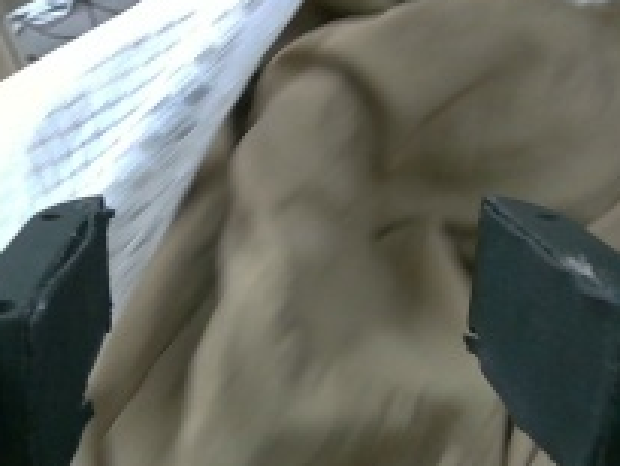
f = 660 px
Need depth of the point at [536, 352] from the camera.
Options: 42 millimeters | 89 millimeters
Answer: 89 millimeters
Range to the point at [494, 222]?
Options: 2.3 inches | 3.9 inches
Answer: 3.9 inches
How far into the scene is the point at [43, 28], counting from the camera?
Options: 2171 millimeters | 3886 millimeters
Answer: 2171 millimeters
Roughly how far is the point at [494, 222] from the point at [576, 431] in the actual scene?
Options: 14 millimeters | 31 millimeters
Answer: 31 millimeters
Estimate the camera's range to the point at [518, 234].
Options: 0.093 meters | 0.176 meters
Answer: 0.093 meters
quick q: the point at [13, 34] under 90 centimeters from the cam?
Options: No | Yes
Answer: No
